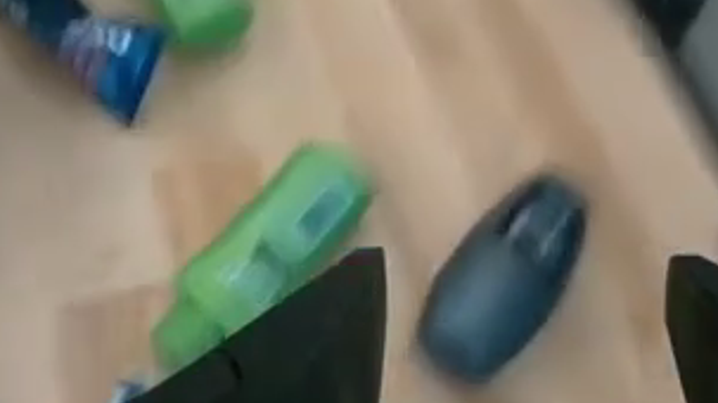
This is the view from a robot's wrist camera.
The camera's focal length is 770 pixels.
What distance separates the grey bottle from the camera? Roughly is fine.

Looks like 27 cm.

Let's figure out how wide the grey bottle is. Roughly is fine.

It measures about 4 cm.

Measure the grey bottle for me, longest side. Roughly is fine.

I'd guess 9 cm.

